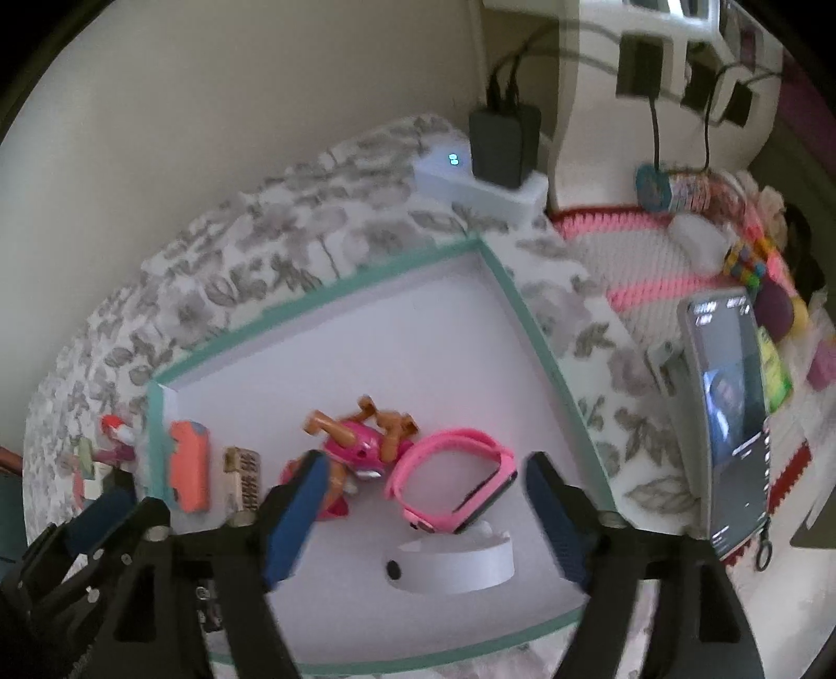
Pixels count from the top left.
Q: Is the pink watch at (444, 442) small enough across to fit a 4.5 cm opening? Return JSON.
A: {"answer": false}
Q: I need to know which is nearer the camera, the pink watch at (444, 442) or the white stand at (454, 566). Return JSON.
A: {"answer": "white stand"}
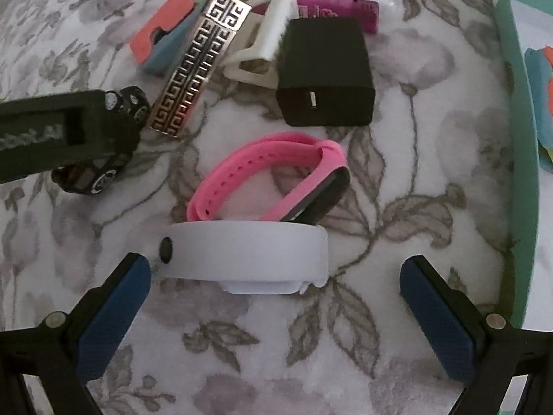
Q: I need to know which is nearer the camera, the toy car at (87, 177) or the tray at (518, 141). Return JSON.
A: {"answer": "tray"}
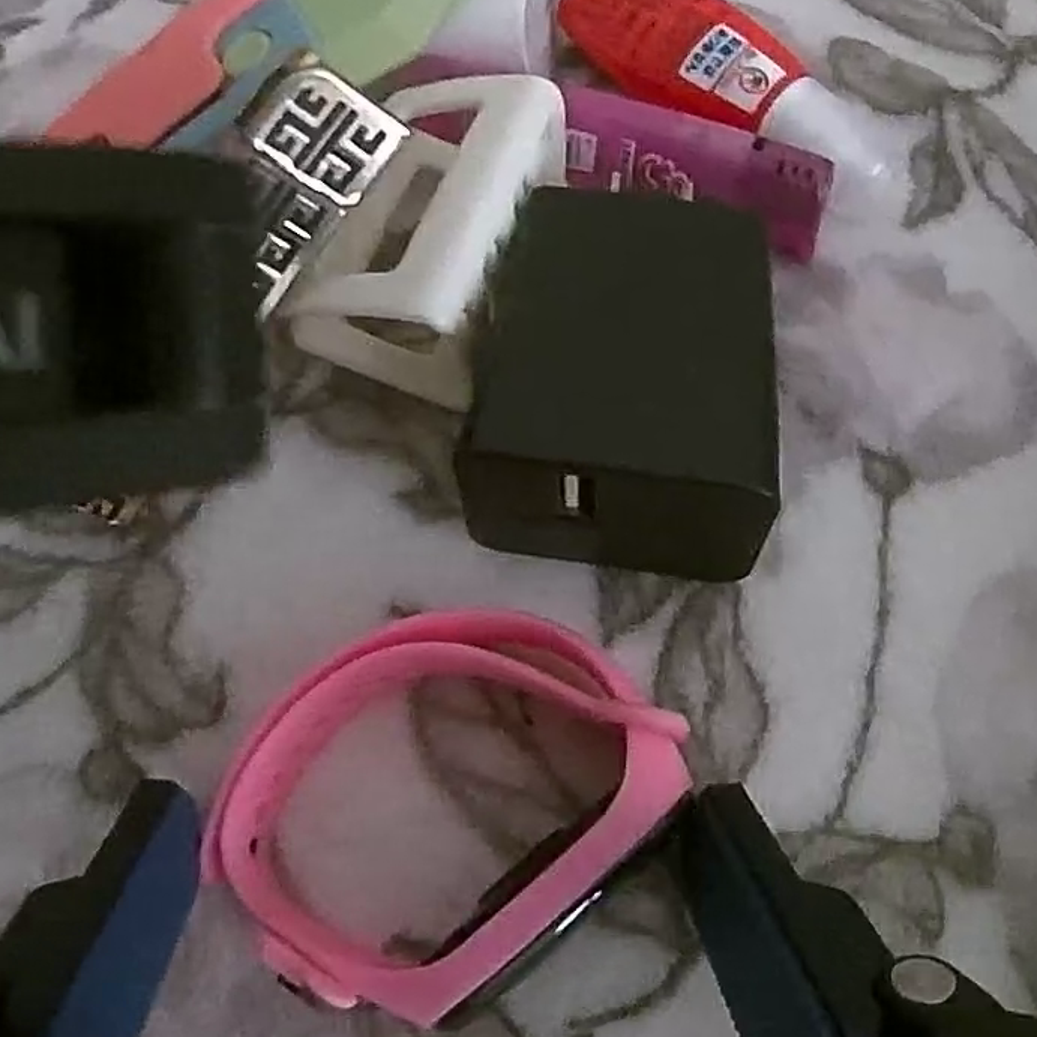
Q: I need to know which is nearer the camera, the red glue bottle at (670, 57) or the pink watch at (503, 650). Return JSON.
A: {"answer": "pink watch"}
